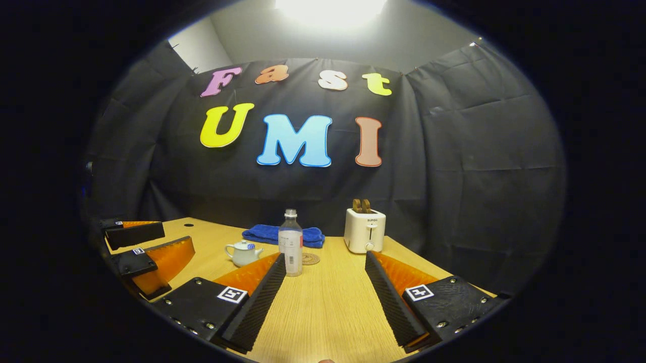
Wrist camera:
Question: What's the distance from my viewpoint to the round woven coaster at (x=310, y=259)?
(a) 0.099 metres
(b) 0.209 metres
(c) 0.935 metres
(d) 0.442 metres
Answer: d

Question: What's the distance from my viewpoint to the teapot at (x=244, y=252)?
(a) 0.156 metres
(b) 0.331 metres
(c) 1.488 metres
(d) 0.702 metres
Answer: b

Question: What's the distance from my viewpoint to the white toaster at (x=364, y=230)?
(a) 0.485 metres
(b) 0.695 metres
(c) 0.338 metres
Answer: a

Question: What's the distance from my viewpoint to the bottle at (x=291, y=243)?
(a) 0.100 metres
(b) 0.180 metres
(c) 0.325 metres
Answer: c

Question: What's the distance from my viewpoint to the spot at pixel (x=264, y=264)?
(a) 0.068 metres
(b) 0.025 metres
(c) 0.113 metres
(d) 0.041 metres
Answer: c

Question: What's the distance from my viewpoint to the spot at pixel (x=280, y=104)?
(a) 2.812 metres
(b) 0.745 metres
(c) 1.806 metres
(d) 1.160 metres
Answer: b

